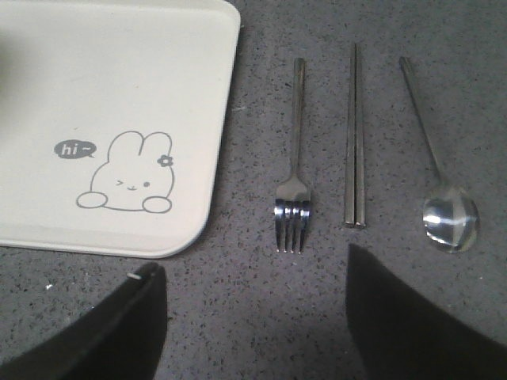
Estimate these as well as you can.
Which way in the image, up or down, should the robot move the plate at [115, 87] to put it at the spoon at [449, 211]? Down
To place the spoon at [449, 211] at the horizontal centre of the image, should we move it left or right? Left
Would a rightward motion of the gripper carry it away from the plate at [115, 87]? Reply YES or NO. YES
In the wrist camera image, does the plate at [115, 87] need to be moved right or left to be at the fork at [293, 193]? Right
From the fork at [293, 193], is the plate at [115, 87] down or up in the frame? Up
